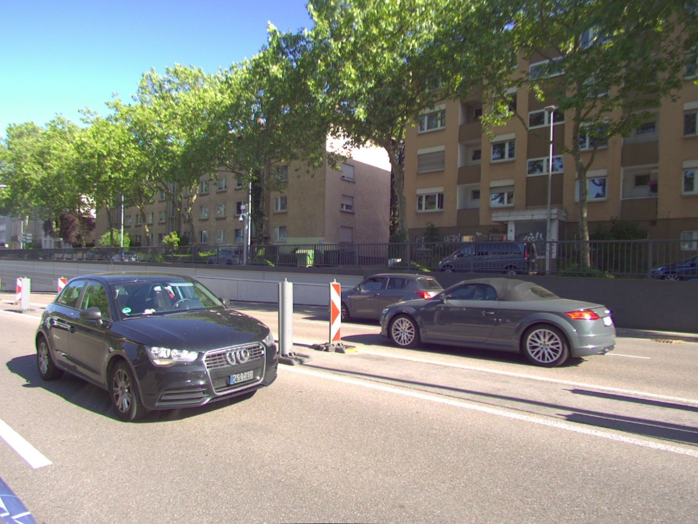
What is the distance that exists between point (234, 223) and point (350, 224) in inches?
520

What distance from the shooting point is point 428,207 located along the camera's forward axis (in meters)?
31.0

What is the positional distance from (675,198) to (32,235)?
88203 mm

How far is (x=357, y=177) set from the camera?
40.3 metres

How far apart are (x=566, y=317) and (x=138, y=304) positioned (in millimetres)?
6368

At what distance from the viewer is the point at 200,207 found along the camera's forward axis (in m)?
48.8

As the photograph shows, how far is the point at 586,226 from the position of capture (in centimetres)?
1973

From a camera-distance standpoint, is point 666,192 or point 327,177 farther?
point 327,177

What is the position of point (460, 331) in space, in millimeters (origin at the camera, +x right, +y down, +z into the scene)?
(1909, 1165, 7611)

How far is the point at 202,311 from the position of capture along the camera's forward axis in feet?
18.5

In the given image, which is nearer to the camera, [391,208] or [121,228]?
[391,208]

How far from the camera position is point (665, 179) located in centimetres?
2224

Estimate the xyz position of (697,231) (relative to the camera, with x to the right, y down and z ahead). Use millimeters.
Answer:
(16670, -1417, 21591)

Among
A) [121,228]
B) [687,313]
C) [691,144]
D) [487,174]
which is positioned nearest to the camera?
[687,313]

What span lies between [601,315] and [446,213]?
23.8m

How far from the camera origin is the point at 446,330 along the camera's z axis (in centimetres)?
775

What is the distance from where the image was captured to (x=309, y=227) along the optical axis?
124 feet

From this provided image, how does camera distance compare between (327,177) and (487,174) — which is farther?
(327,177)

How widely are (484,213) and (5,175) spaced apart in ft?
193

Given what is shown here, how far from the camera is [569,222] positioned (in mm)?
24915

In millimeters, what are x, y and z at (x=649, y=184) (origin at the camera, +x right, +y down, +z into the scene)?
(15614, -3933, 23328)

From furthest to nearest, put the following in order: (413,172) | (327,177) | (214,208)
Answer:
(214,208) → (327,177) → (413,172)

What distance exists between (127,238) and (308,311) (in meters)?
52.6
